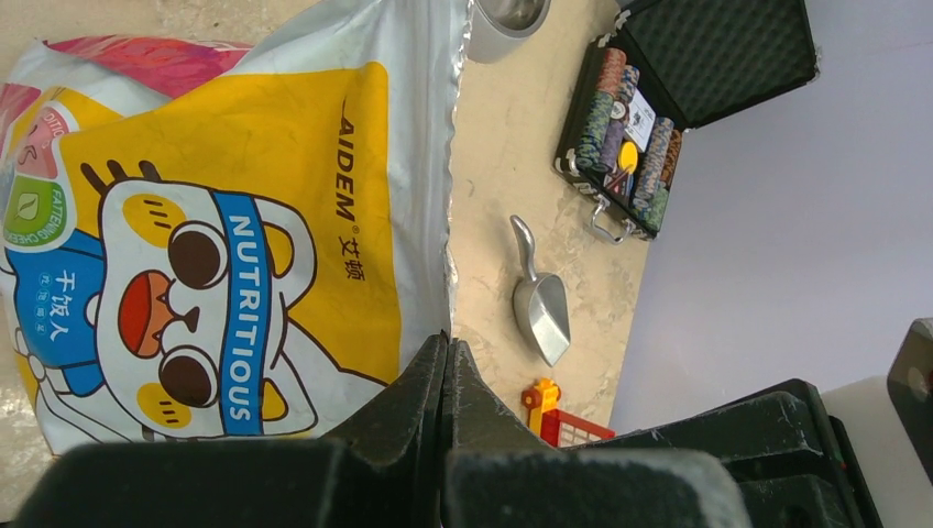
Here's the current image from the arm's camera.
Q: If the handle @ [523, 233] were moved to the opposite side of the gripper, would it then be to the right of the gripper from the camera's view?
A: no
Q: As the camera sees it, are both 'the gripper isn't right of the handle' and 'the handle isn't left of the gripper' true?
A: yes
